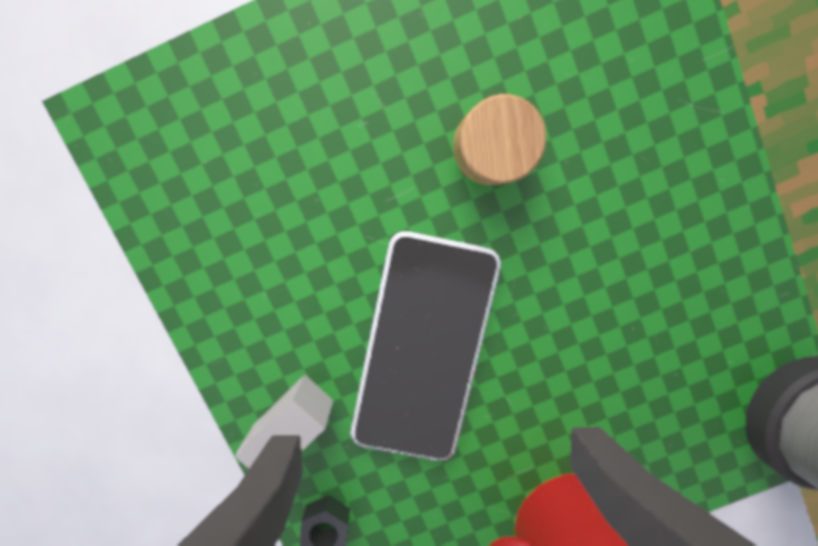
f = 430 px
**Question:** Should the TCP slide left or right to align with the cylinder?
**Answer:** right

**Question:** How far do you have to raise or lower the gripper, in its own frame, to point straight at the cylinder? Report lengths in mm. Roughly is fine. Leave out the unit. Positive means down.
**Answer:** -98

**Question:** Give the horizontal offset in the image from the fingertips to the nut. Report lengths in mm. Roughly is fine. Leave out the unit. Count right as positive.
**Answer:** -58

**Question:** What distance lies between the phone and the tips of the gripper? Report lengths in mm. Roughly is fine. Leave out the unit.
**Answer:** 169

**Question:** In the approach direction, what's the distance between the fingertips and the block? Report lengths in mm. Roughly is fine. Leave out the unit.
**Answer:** 138

